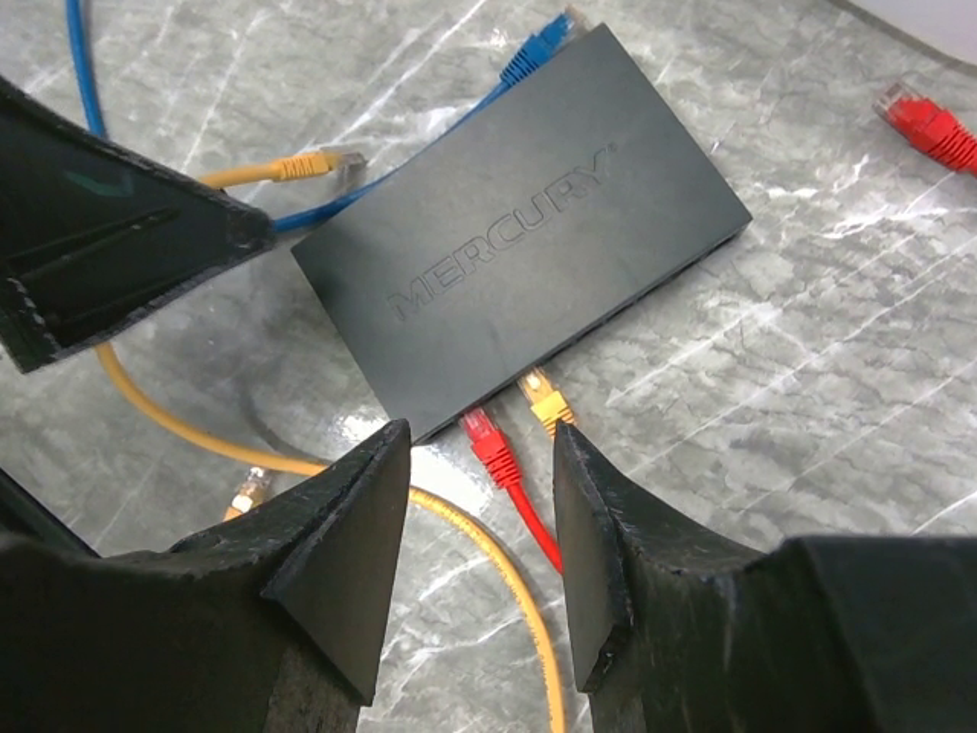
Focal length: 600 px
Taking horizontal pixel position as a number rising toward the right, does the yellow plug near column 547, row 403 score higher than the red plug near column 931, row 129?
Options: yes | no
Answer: no
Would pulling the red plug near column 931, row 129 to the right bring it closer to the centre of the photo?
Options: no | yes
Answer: no
